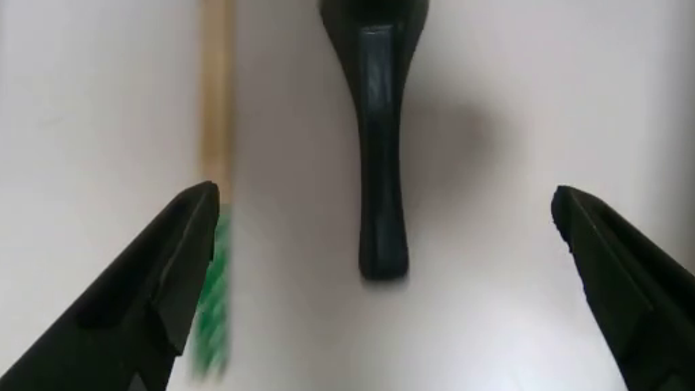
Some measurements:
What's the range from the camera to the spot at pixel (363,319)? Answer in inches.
8.6 in

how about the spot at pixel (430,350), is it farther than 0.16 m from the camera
Yes

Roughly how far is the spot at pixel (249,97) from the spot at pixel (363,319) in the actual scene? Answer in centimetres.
12.1 cm

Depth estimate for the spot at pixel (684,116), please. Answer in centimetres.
20.2 cm

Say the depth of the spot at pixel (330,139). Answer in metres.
0.209 m

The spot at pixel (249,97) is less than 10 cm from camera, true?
No

